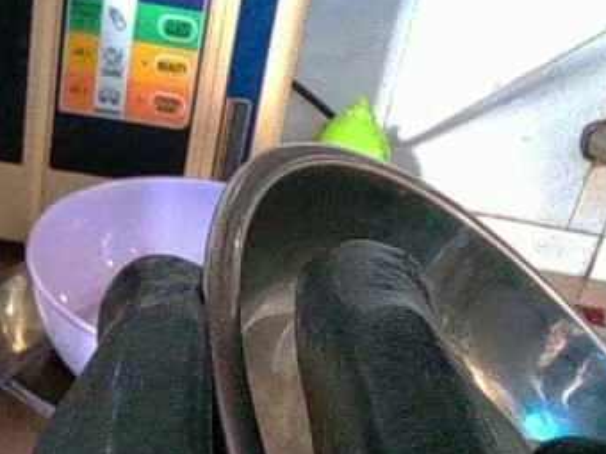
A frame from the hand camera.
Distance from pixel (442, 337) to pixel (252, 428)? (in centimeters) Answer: Approx. 2.3 cm.
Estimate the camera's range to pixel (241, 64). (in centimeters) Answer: Approx. 36.4 cm.
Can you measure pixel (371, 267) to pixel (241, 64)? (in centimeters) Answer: Approx. 28.6 cm.
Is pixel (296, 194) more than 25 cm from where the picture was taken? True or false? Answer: False.
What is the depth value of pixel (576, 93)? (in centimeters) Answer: Approx. 56.0 cm.
